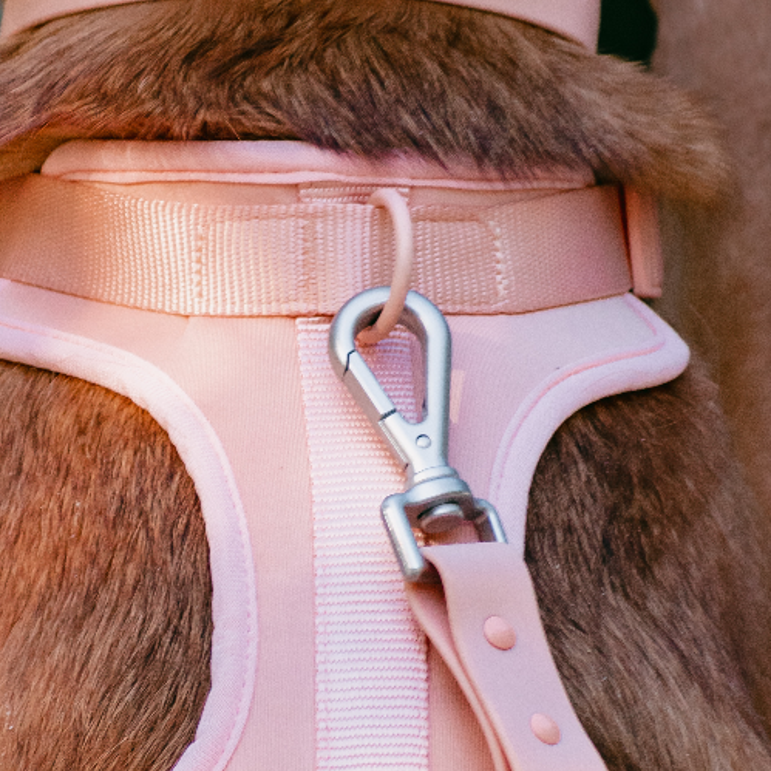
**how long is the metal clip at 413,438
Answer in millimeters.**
74mm

